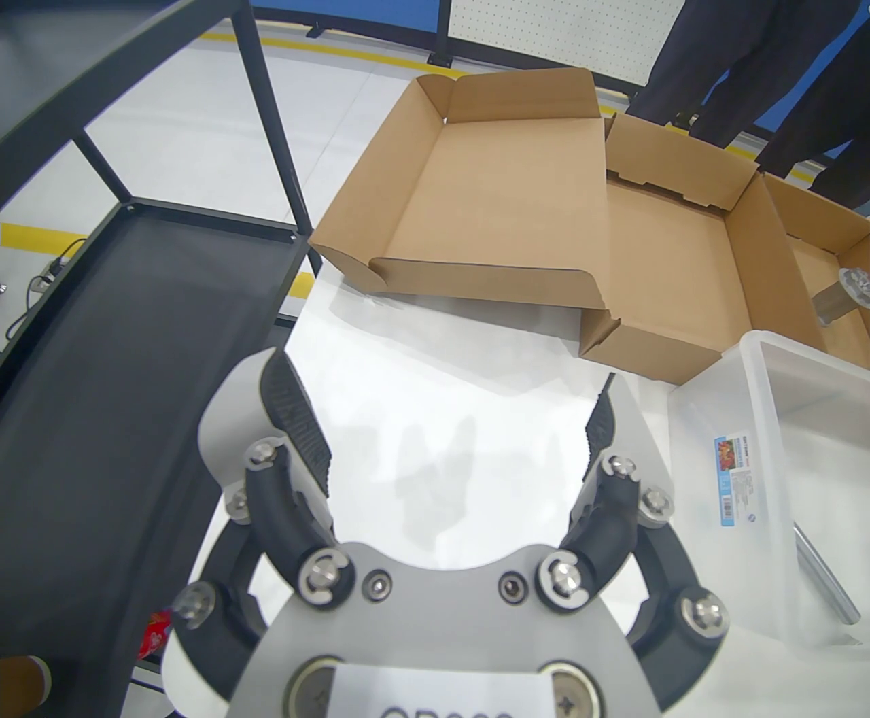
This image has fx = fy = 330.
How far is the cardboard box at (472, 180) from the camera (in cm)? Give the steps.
True span ~ 24.5 cm
Edges: (351, 172), (605, 189)
Span in pixels = sqrt((605 - 351)**2 + (189 - 172)**2) = 255 px
Depth = focal length * true span / span in pixels = 330 * 24.5 / 255 = 31.7 cm
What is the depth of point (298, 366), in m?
0.28
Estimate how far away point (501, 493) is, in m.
0.25
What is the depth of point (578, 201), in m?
0.31
